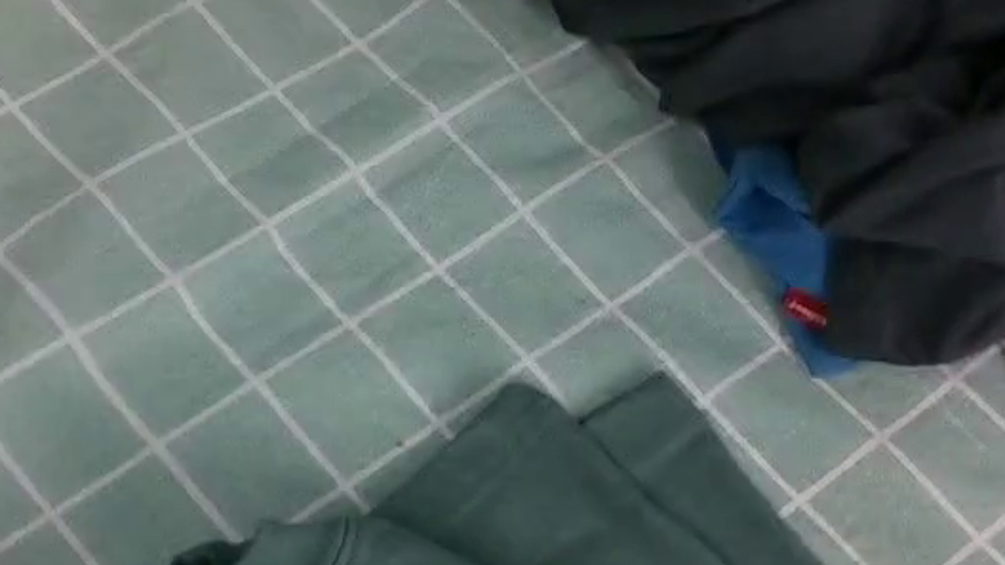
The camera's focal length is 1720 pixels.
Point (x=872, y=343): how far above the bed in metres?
0.016 metres.
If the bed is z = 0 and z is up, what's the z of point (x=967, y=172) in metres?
0.077 metres.
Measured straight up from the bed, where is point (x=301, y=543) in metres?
0.049 metres.
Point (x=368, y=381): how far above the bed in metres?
0.000 metres.
